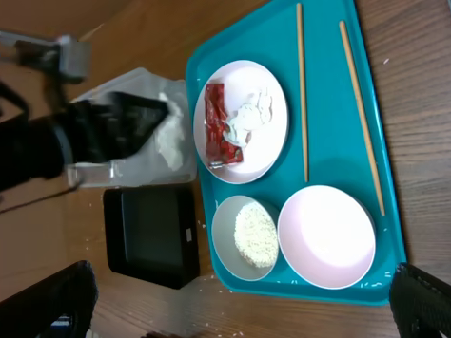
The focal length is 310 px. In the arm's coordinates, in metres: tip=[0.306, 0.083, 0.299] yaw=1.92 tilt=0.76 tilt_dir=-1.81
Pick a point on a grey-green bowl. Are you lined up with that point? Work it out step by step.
Grey-green bowl: at (225, 224)
Spot straight below the gripper: (416, 190)
Offset right in the image ≈ -0.263 m
Offset up in the image ≈ -0.073 m
Image right, in the arm's axes = (cos(yaw), sin(yaw)) = (cos(1.92), sin(1.92)) = (-0.342, 0.940)
Image up, in the arm's axes = (-sin(yaw), cos(yaw)) = (-0.940, -0.342)
Move = offset right × image right + offset up × image up = -0.263 × (-0.342, 0.940) + (-0.073) × (-0.940, -0.342) = (0.159, -0.222) m
New position = tip + move = (0.306, 0.083) + (0.159, -0.222) = (0.465, -0.139) m
Length of the move = √(0.159² + (-0.222)²) = 0.273 m
Lined up (within 0.02 m)? 0.273 ≥ 0.02, so no
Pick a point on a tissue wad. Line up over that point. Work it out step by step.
Tissue wad: at (249, 120)
Spot straight below the gripper: (416, 190)
Offset right in the image ≈ -0.227 m
Offset up in the image ≈ 0.091 m
Image right, in the arm's axes = (cos(yaw), sin(yaw)) = (cos(1.92), sin(1.92)) = (-0.342, 0.940)
Image up, in the arm's axes = (-sin(yaw), cos(yaw)) = (-0.940, -0.342)
Move = offset right × image right + offset up × image up = -0.227 × (-0.342, 0.940) + 0.091 × (-0.940, -0.342) = (-0.008, -0.245) m
New position = tip + move = (0.306, 0.083) + (-0.008, -0.245) = (0.298, -0.162) m
Length of the move = √((-0.008)² + (-0.245)²) = 0.245 m
Lined up before the move (within 0.02 m)? 0.245 ≥ 0.02, so no
